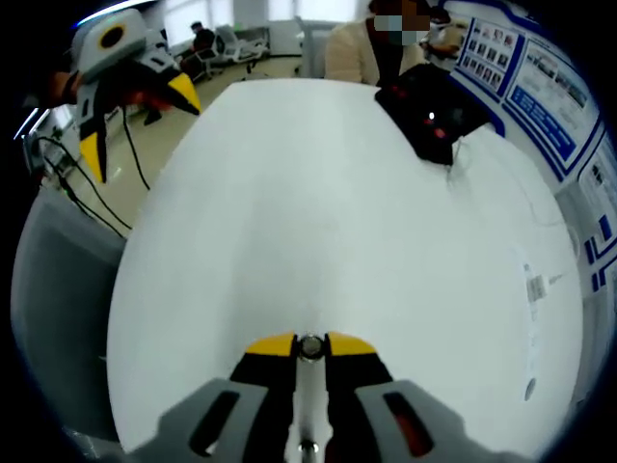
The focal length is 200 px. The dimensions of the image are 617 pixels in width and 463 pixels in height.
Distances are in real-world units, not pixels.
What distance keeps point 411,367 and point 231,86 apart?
24.60 inches

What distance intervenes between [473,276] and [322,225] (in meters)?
0.19

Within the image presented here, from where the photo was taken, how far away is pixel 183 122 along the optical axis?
166.2 centimetres

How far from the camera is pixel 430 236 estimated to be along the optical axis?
7.83 inches

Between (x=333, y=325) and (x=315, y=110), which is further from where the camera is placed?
(x=315, y=110)

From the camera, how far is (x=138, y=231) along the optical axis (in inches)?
7.30

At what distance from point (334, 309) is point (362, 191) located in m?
0.13

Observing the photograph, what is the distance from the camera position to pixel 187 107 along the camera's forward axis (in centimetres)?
12.1

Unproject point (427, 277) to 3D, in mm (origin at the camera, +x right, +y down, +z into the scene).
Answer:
(116, 38, 178)

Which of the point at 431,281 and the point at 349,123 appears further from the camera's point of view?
the point at 349,123

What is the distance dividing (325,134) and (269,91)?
0.21 m

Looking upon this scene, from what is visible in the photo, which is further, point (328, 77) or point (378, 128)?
point (328, 77)

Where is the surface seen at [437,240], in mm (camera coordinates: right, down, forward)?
(141, 2, 197)

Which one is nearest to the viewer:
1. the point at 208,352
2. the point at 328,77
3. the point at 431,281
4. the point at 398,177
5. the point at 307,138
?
the point at 208,352

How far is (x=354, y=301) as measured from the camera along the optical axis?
0.545ft

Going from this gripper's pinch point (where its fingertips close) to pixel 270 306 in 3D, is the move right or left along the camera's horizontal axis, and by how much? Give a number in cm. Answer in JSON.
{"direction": "left", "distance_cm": 3.9}

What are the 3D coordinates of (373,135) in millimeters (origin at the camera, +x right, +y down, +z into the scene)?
(96, -162, 277)

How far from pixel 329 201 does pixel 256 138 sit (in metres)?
0.15

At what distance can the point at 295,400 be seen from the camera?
0.409 ft

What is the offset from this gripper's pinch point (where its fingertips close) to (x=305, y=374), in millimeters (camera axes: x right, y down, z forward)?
(-9, 47, 11)

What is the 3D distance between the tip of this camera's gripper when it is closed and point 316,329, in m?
0.03

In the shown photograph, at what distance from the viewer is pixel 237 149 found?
0.814 ft

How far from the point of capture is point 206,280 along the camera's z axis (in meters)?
0.17

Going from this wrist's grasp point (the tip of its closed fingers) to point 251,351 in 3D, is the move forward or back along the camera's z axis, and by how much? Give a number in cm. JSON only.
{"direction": "back", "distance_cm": 4.7}

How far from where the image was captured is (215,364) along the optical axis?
0.440ft

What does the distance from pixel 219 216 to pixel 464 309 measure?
28.1 centimetres

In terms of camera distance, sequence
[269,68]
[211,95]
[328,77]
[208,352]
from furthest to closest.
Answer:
1. [269,68]
2. [211,95]
3. [328,77]
4. [208,352]
